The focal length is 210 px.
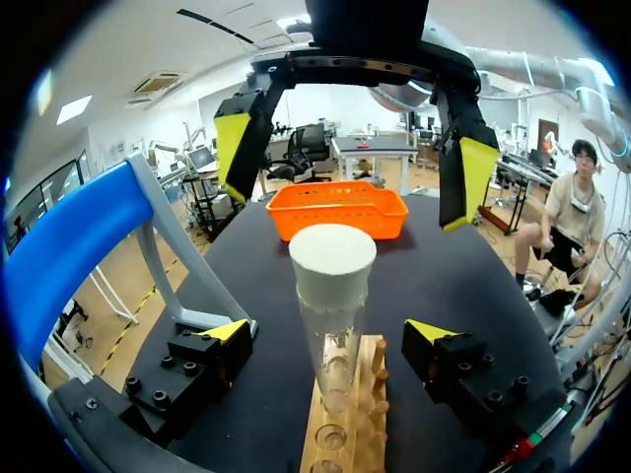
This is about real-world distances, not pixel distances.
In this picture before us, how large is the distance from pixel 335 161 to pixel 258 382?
3.960 meters

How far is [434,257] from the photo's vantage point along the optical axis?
1.240ft

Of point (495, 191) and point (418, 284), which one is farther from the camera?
point (495, 191)

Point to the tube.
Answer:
(332, 340)

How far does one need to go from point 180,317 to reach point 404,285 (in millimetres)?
384

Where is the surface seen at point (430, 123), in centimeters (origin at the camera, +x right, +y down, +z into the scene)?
(256.3, -301.2, 399.7)

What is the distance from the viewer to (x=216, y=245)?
0.482 meters

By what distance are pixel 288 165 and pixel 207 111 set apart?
4.669m

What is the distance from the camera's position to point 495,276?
0.308 m

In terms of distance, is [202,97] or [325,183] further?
[202,97]

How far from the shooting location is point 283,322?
0.948ft

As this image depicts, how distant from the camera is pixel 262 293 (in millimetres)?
341

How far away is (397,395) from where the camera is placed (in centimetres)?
18.3

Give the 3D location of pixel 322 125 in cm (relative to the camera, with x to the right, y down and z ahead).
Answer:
(-3.8, -186.5, 283.7)

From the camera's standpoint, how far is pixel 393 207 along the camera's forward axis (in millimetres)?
495

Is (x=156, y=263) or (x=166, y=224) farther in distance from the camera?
(x=156, y=263)

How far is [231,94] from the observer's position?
405.2 cm

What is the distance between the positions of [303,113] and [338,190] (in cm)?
479.3
